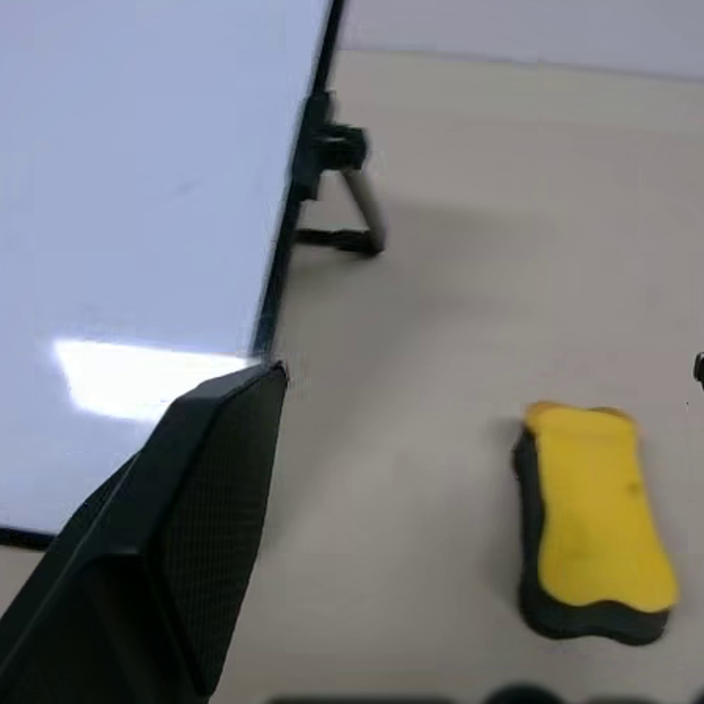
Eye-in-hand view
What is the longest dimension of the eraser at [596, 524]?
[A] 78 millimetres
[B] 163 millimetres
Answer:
[A] 78 millimetres
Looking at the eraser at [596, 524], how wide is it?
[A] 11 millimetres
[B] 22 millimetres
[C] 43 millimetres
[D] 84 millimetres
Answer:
[C] 43 millimetres
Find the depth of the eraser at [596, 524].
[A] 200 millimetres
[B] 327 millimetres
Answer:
[A] 200 millimetres
